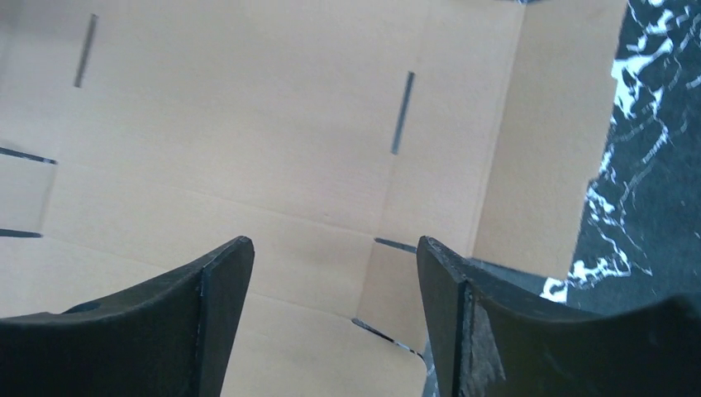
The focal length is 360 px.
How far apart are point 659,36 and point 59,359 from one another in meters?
0.341

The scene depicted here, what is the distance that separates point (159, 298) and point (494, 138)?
22.9 centimetres

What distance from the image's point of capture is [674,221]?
0.232 m

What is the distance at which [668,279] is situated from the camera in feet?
0.757

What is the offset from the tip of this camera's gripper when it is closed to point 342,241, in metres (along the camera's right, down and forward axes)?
(0.002, 0.010, 0.104)

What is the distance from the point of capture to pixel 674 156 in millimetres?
234

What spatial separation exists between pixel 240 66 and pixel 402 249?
18.0 cm

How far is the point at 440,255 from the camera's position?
4.68 inches

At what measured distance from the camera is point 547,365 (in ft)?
0.182

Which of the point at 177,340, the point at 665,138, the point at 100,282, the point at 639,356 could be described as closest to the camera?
the point at 639,356

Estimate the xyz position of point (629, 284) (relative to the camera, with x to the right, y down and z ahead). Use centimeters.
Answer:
(18.3, 5.4, 23.3)

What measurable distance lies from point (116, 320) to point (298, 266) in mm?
194

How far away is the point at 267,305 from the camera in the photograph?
25.6 cm

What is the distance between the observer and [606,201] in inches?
9.34

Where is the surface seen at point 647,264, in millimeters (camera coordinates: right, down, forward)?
(195, 41, 232)

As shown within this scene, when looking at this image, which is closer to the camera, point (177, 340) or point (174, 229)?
point (177, 340)

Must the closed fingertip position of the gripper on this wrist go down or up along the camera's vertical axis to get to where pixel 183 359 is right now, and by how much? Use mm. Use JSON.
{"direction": "down", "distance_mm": 22}

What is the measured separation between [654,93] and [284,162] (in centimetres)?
25.7

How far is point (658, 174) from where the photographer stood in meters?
0.235

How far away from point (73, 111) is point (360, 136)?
0.229 metres

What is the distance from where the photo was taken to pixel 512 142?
24.5cm

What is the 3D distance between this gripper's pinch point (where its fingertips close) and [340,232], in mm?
105

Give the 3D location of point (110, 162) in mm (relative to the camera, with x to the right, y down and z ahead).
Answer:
(-187, -31, 275)

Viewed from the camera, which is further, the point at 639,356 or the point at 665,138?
the point at 665,138

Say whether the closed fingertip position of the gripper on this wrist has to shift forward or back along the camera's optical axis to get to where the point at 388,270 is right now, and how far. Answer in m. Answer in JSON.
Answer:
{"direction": "forward", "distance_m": 0.100}

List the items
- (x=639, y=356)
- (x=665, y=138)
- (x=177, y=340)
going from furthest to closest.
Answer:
1. (x=665, y=138)
2. (x=177, y=340)
3. (x=639, y=356)
